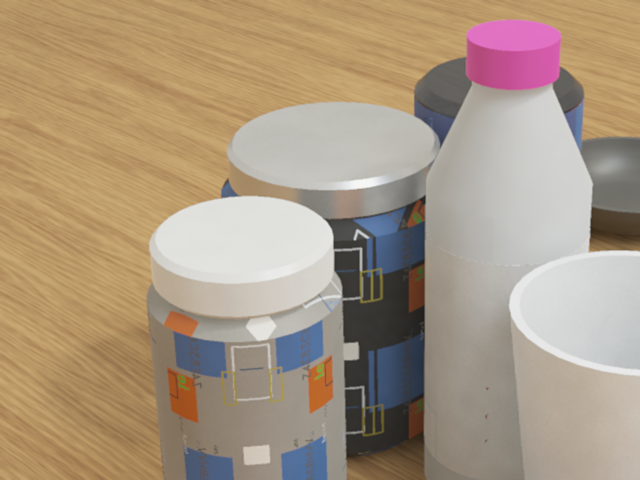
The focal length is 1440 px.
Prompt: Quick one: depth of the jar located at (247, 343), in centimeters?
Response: 41.8 cm.

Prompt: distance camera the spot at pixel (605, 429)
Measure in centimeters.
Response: 41.7 cm.

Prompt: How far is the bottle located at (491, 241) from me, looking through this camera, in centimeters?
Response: 46.7 cm.

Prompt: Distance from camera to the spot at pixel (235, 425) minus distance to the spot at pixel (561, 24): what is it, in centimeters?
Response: -56.0 cm.

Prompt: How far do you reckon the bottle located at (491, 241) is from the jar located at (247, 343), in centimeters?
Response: 9.6 cm.

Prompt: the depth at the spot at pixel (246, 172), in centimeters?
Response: 51.0 cm.

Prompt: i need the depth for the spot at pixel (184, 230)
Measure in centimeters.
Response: 43.7 cm.

